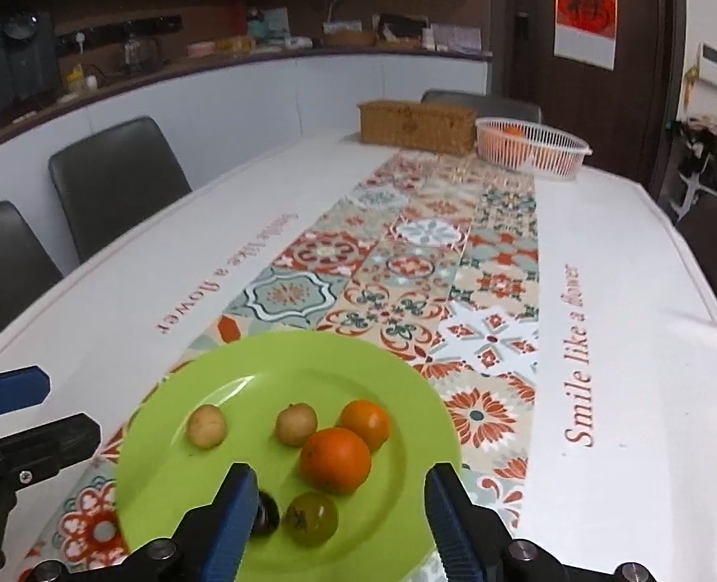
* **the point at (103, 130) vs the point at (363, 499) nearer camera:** the point at (363, 499)
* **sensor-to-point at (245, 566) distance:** 17.2 cm
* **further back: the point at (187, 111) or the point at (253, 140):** the point at (253, 140)
